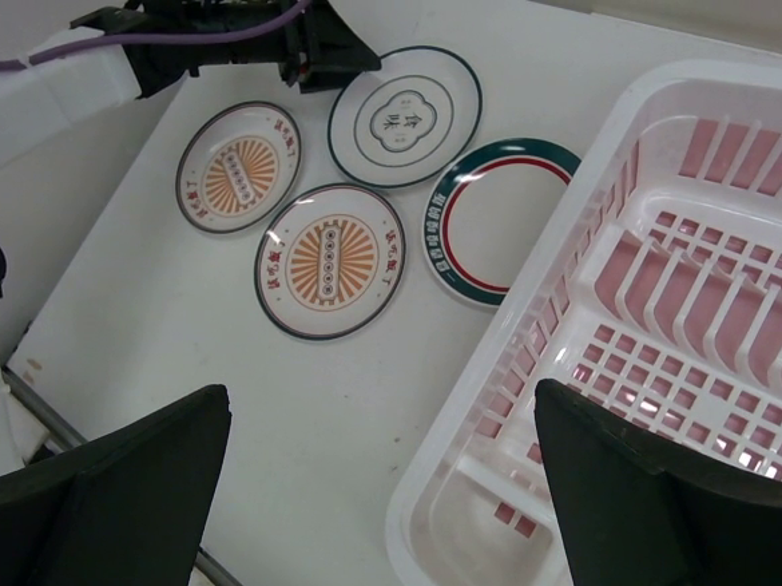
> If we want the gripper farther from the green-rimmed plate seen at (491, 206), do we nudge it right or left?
left
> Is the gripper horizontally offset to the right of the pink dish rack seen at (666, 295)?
no
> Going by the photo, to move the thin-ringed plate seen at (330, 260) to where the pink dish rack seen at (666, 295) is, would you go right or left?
right
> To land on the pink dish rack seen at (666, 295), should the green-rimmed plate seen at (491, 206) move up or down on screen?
down
